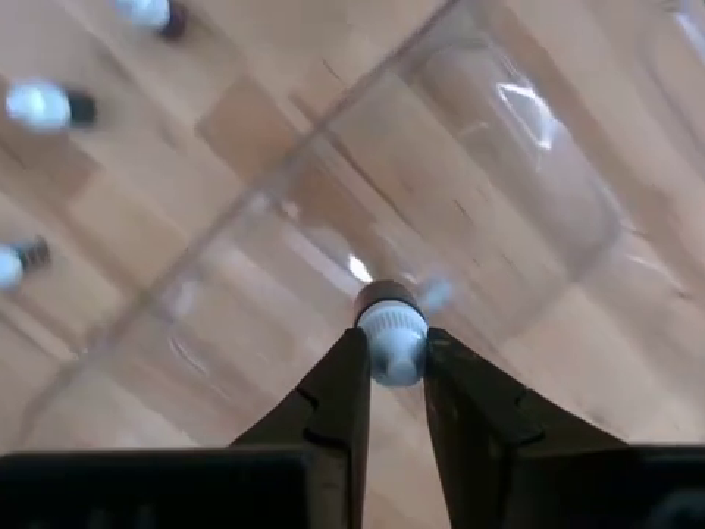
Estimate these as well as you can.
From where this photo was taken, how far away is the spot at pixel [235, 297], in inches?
10.2in
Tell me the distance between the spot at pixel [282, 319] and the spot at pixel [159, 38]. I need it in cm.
15.0cm
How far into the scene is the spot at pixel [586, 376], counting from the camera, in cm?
28.6cm
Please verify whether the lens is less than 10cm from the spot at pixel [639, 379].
no
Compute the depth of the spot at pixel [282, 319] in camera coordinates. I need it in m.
0.263m
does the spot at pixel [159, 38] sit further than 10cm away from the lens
yes
